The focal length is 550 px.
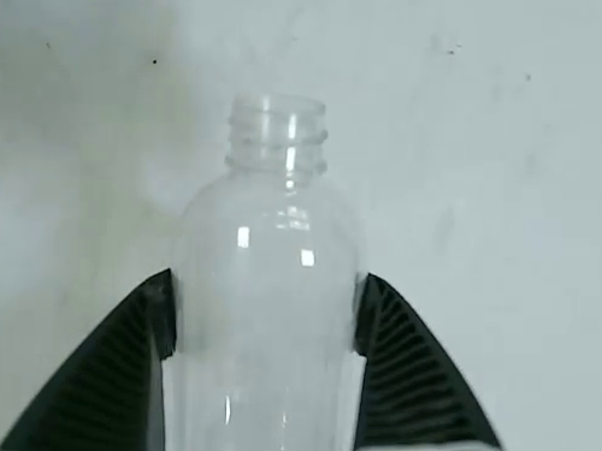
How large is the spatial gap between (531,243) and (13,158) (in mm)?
180

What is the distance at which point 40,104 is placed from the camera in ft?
0.498

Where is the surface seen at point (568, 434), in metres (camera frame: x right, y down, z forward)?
(0.116, 0.091, 0.247)

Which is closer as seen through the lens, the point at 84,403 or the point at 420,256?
the point at 84,403

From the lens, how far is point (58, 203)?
161 mm

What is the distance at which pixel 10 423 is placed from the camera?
0.179 meters

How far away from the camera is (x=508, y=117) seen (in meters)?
0.193

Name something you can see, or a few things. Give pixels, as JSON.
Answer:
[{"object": "clear bottle", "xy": [266, 226]}]

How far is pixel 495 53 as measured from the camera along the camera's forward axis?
0.185 metres

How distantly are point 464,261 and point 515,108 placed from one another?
5.6cm

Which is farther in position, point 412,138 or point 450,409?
point 412,138

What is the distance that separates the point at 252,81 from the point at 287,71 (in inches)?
0.44

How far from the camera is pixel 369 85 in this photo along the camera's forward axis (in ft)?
0.578

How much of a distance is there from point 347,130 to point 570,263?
0.107 meters

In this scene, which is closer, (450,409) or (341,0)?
(450,409)

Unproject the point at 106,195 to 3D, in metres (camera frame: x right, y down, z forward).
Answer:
(-0.059, -0.009, 0.164)

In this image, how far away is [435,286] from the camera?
0.673 feet

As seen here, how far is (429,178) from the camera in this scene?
7.53 inches
